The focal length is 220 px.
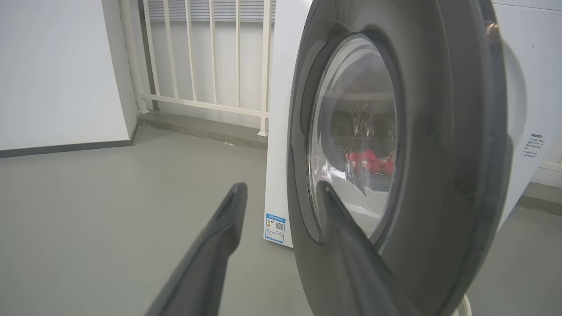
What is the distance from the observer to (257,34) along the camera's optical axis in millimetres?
1337

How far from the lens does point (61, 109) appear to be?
124.5 cm

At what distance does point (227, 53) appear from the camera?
1.443m

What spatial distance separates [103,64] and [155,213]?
104.6 cm

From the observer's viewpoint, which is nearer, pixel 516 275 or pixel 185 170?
pixel 516 275

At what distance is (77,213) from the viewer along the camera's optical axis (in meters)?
0.832

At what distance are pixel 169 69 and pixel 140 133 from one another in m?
0.575

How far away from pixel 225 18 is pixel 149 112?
43.36 inches

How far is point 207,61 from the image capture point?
59.46 inches

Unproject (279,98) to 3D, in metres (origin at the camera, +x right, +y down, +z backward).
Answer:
(-0.004, -0.181, -0.536)

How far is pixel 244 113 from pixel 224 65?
1.159ft

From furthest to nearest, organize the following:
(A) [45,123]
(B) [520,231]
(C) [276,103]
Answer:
1. (A) [45,123]
2. (B) [520,231]
3. (C) [276,103]

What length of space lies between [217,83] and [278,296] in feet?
4.749

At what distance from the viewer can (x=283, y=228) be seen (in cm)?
70.9

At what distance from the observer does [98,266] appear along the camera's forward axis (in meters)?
0.627

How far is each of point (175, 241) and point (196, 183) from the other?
1.348 feet

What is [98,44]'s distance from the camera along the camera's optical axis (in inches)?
46.57

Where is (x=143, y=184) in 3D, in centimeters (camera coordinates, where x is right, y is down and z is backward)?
(-69.1, 7.0, -106.5)

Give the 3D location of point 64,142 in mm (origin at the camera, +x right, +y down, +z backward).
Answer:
(-1400, -182, -1327)

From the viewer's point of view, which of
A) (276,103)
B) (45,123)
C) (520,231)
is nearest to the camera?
(276,103)

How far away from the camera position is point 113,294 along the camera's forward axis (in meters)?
0.555

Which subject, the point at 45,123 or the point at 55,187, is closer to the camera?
the point at 55,187

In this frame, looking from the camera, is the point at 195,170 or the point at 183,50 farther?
the point at 183,50
